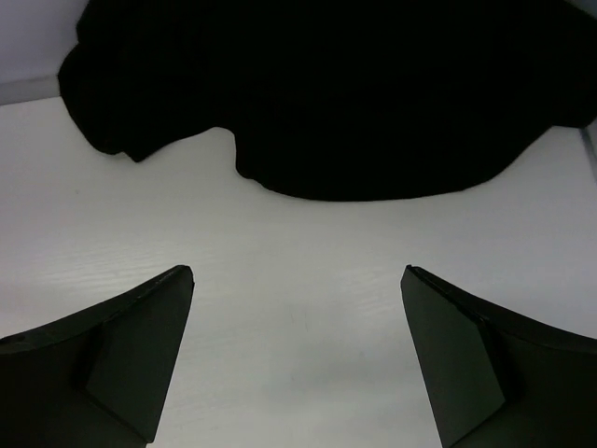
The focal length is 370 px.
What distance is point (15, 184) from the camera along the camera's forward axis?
311 mm

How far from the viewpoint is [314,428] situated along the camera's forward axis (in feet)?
0.899

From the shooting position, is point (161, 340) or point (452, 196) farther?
point (452, 196)

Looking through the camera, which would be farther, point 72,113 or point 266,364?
point 72,113

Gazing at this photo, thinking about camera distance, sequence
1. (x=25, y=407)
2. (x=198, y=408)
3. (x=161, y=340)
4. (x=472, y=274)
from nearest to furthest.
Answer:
(x=25, y=407) → (x=161, y=340) → (x=198, y=408) → (x=472, y=274)

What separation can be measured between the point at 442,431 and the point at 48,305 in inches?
11.92

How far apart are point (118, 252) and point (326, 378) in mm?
195

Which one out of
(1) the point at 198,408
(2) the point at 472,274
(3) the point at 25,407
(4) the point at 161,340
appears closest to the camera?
(3) the point at 25,407

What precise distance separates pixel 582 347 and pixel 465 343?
2.9cm

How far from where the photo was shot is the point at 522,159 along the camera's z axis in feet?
1.042

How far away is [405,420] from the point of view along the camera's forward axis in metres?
0.276

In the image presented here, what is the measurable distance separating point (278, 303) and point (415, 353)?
0.114 meters

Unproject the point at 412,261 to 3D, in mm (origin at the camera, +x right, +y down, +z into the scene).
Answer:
(96, 32, 299)

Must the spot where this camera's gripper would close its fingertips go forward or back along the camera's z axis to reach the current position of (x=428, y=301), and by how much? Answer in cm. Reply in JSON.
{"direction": "back", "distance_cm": 3.2}

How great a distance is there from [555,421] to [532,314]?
0.276 meters

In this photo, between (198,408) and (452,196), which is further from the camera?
(452,196)

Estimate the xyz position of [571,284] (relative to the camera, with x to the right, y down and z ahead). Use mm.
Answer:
(226, 50, 297)

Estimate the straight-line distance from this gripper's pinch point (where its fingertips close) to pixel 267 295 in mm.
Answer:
151

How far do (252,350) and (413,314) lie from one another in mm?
183

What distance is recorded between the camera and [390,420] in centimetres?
27.6

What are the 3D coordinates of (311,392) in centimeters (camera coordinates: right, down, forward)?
(1.2, 13.0, 27.9)

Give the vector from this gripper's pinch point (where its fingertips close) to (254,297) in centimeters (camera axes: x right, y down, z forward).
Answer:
(-3.3, 3.9, 14.4)

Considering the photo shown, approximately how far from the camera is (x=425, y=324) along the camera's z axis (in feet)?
0.390

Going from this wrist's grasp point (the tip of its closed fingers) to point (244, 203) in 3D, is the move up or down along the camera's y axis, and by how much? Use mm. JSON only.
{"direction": "up", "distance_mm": 37}

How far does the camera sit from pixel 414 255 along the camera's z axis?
0.986ft

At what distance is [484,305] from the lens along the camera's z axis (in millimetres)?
97

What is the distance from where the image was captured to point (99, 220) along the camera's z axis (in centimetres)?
30.5
